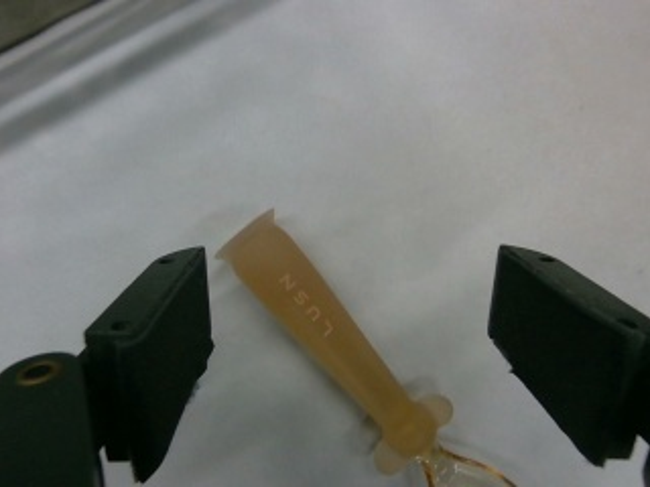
**Question:** From the amber plastic handle at (323,325), how far is the spot at (112,29) (millimeters)? Just the number.
**Answer:** 110

**Question:** how far away is the spot at (425,212) from the camera in this shot
Measure in millimeters. Just the number.
**Answer:** 138

**Question:** Give me the range from the camera to the spot at (468,230). Measure in millimeters. Just the number.
**Answer:** 138

**Question:** Say how far the spot at (96,189) is from the spot at (425,212). Measure in millimeters. Just the number.
**Answer:** 99

**Question:** Depth estimate for the amber plastic handle at (323,325), please. Measure in millimeters. Just the number.
**Answer:** 123

**Question:** Quick one: depth of the spot at (421,372) (millimeters)? Just the number.
**Answer:** 132

**Question:** What distance is the spot at (220,134) from the camera at (millimeters)? Just the number.
**Answer:** 134

**Question:** Tell me if the spot at (96,189) is nearer to the camera than 300 millimeters.
**Answer:** yes

